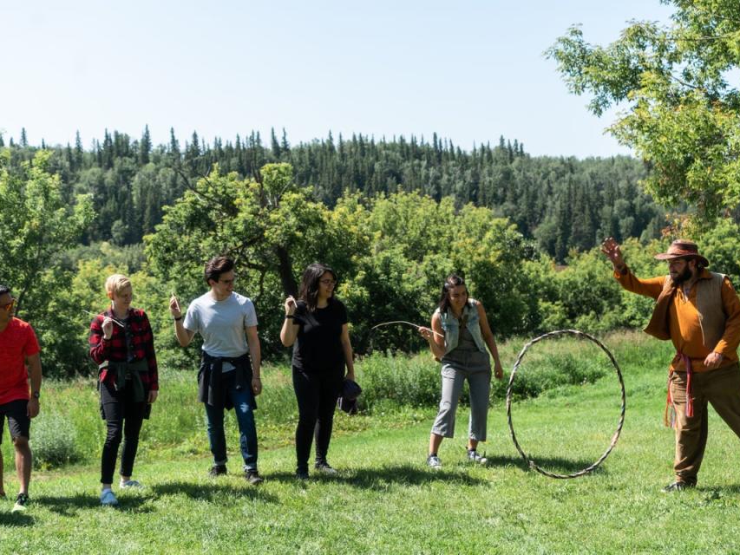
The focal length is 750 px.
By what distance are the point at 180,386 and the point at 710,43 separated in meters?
14.2

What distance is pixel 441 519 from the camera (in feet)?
20.4

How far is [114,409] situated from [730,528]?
17.3ft

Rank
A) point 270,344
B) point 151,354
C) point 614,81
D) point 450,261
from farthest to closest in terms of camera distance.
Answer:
point 450,261
point 270,344
point 614,81
point 151,354

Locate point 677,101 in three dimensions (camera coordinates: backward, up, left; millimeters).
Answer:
(-17274, 4020, -7012)

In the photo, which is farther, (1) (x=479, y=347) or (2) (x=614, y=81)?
(2) (x=614, y=81)

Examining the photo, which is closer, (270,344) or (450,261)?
(270,344)

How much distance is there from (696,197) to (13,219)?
31504 mm

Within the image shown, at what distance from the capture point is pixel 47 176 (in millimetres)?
38024

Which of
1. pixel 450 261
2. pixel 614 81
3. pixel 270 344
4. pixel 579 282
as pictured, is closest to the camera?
pixel 614 81

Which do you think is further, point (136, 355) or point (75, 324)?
point (75, 324)

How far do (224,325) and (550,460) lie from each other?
4.12 meters

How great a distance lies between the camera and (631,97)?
17355 mm

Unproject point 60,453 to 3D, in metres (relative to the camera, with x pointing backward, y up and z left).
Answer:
(-12.19, -2.85, 5.03)

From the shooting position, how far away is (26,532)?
592 centimetres

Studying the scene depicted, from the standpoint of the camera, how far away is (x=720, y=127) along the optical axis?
1410cm

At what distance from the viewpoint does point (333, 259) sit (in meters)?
37.5

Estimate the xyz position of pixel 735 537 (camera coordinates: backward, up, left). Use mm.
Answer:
(-5537, -1895, -2663)

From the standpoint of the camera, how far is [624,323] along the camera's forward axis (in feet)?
230

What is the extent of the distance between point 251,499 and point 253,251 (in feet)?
92.5

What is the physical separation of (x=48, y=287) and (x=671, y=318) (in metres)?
36.7

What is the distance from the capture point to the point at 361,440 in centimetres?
1350

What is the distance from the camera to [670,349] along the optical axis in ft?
65.2
